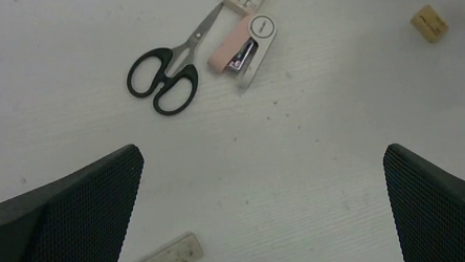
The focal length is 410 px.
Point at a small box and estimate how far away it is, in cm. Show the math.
Pixel: (427, 23)
Opposite edges: (418, 12), (441, 36)
Apparent size = √((441 - 418)² + (36 - 12)²) = 33 px
Physical size ≈ 3.4 cm
Distance from the camera = focal length × physical size / apparent size = 410 × 3.4 / 33 = 42.2 cm
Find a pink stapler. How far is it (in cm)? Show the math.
Pixel: (242, 52)
Opposite edges: (230, 70), (263, 14)
Apparent size = √((263 - 230)² + (70 - 14)²) = 65 px
Physical size ≈ 5.8 cm
Distance from the camera = focal length × physical size / apparent size = 410 × 5.8 / 65 = 36.6 cm
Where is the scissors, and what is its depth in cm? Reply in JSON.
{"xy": [183, 70], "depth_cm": 36.1}
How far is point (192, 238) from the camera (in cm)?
34.0
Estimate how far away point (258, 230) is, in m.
0.358
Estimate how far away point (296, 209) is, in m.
0.368
